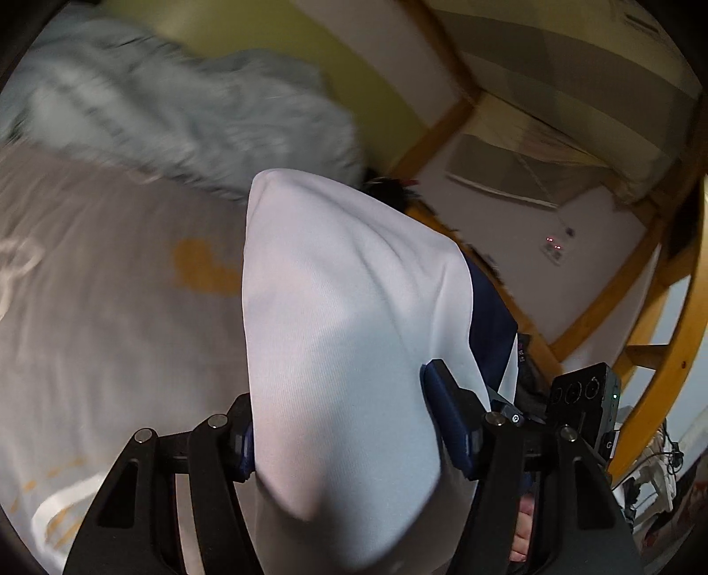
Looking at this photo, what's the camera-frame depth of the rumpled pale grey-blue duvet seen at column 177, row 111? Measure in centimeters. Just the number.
37
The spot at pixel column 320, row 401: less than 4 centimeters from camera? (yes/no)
no
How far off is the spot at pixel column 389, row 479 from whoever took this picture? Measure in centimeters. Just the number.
7
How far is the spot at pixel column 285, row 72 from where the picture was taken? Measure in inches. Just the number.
23
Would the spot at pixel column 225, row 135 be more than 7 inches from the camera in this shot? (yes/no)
yes
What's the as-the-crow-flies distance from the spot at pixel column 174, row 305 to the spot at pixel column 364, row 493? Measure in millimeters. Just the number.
308
